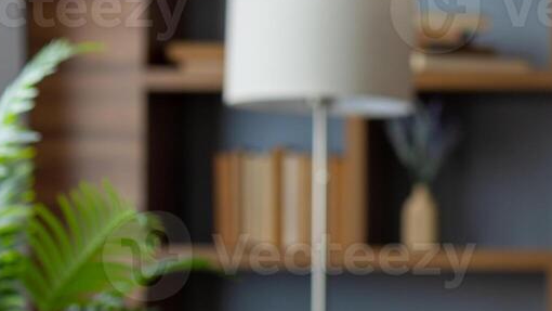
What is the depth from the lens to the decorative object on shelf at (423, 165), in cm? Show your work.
Edge pixels: (418, 100), (438, 247)
Actual size across the view ≈ 36.9 cm
Size in the image = √((438 − 418)² + (247 − 100)²) = 148 px
Focal length ≈ 1600 px
Distance from the camera = focal length × actual size / size in the image = 1600 × 36.9 / 148 = 398.9 cm
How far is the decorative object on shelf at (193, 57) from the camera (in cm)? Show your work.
Edge pixels: (164, 54), (224, 57)
Actual size across the view ≈ 14.5 cm
Size in the image = √((224 − 164)² + (57 − 54)²) = 60 px
Distance from the camera = focal length × actual size / size in the image = 1600 × 14.5 / 60 = 386.7 cm
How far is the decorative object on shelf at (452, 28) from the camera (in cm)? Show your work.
Edge pixels: (416, 23), (488, 28)
Actual size across the view ≈ 17.2 cm
Size in the image = √((488 − 416)² + (28 − 23)²) = 72 px
Distance from the camera = focal length × actual size / size in the image = 1600 × 17.2 / 72 = 382.2 cm
